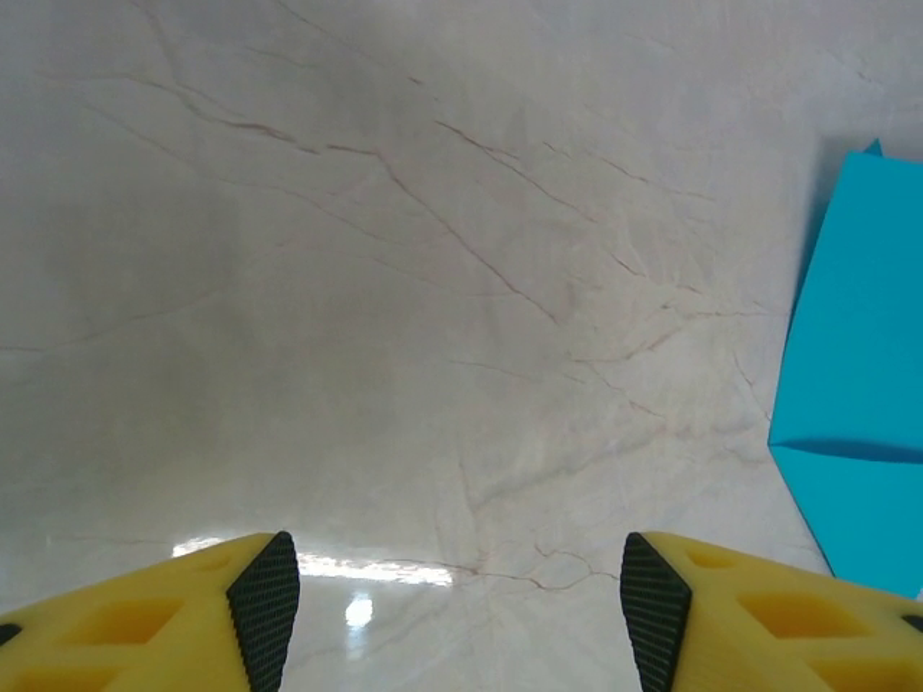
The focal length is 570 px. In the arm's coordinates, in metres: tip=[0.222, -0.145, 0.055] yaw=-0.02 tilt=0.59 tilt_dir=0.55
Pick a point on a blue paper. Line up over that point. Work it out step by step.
Blue paper: at (847, 417)
Spot straight below the gripper: (369, 481)
Gap right in the picture: about 0.178 m
Gap up in the picture: about -0.008 m (measured parallel to the ground, though from here the point appears above the landing spot)
Picture right, in the arm's axes = (cos(yaw), sin(yaw)) = (cos(-0.02), sin(-0.02)) = (1.000, -0.020)
Picture up, in the arm's axes = (-sin(yaw), cos(yaw)) = (0.020, 1.000)
Move = gap right * picture right + gap up * picture up = 0.178 * (1.000, -0.020) + (-0.008) * (0.020, 1.000) = (0.178, -0.012) m
New position = tip + move = (0.222, -0.145) + (0.178, -0.012) = (0.400, -0.157) m
Length of the move = sqrt(0.178^2 + (-0.012)^2) = 0.178 m
Lined up before the move (within 0.02 m)? 0.178 >= 0.02, so no
